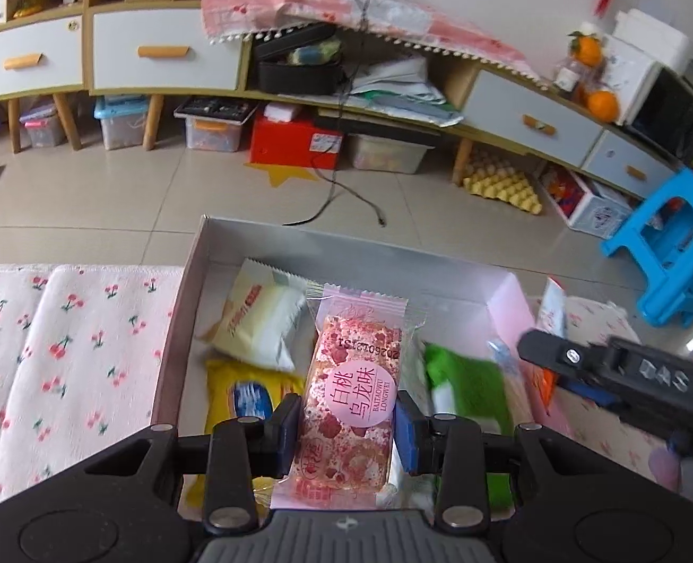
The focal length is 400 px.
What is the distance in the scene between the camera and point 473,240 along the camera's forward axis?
98.1 cm

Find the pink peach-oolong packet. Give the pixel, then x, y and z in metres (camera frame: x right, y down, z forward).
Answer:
(349, 406), at (0.001, 0.044, 0.135)

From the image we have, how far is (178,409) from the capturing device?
0.649 feet

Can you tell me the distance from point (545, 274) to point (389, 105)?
601 mm

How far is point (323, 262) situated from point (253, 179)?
69.9cm

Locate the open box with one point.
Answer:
(349,247)

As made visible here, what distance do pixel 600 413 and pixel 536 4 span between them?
120.8 cm

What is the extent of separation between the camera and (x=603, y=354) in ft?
0.43

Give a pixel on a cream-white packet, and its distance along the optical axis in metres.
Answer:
(261, 329), 0.230 metres

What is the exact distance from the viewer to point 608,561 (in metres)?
0.04

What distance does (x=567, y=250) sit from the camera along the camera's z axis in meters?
1.10

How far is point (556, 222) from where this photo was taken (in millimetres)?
1195

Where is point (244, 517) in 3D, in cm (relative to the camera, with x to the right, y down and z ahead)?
(-1.7, 4.0, 5.7)

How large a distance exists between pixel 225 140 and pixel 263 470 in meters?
0.98

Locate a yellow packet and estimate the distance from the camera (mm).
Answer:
(243,398), 197 mm

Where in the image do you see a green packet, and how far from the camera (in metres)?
(460, 379), 0.221 metres

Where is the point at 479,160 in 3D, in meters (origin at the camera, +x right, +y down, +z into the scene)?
(0.434, -0.402, 1.208)

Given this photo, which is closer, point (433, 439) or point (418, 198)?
point (433, 439)

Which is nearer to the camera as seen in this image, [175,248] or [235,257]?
[235,257]

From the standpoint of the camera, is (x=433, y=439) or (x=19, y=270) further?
(x=19, y=270)

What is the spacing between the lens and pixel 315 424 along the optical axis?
0.13 m

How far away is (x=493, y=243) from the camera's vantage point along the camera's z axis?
1.00m
